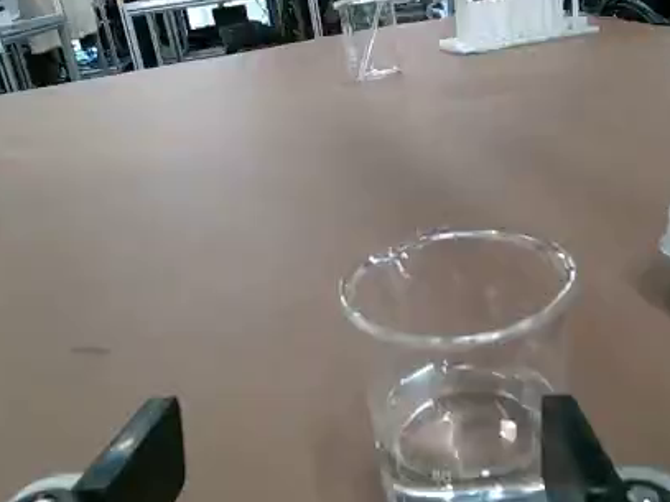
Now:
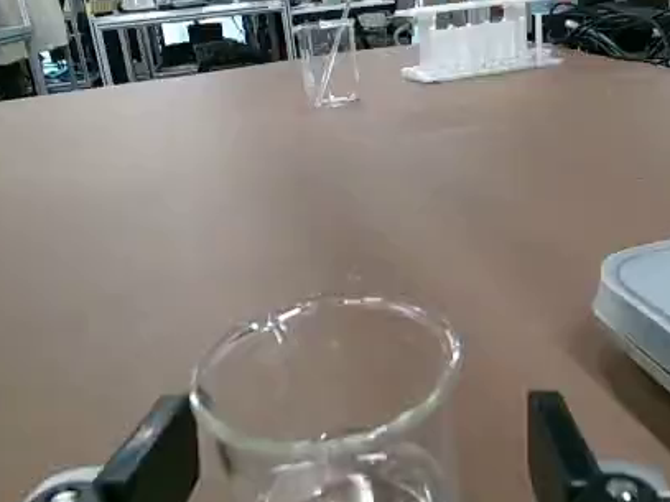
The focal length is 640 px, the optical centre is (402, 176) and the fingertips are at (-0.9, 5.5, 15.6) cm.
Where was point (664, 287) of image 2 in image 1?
out of view
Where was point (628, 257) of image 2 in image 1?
out of view
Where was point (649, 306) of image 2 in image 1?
out of view
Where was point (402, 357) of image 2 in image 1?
[512, 280]
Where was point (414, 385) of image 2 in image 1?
[524, 303]
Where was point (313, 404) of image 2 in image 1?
[436, 318]
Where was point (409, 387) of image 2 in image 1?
[519, 305]
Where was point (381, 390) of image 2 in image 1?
[494, 305]
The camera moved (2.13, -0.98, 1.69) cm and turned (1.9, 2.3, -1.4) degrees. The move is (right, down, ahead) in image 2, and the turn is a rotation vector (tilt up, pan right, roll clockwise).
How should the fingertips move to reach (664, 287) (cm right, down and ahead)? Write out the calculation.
Same point in image 1: out of view, so can't triangulate
Estimated depth ≈ 21.9 cm
Right of the camera = (x − centre x) × depth ÷ focal length = (664 − 402) × 21.9 ÷ 640 = 9.0 cm
Down from the camera = (y − centre y) × depth ÷ focal length = (287 − 176) × 21.9 ÷ 640 = 3.8 cm
Offset = (right, down, depth) − fingertips = (9.0, 3.8, 21.9) − (-0.9, 5.5, 15.6) = (9.9, -1.7, 6.3) cm
Between the fingers? no
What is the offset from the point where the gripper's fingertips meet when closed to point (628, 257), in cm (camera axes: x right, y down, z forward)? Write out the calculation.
Same point in image 1: out of view, so can't triangulate
Estimated depth ≈ 24.1 cm
Right of the camera = (x − centre x) × depth ÷ focal length = (628 − 402) × 24.1 ÷ 640 = 8.5 cm
Down from the camera = (y − centre y) × depth ÷ focal length = (257 − 176) × 24.1 ÷ 640 = 3.1 cm
Offset = (right, down, depth) − fingertips = (8.5, 3.1, 24.1) − (-0.9, 5.5, 15.6) = (9.4, -2.4, 8.5) cm
Between the fingers? no
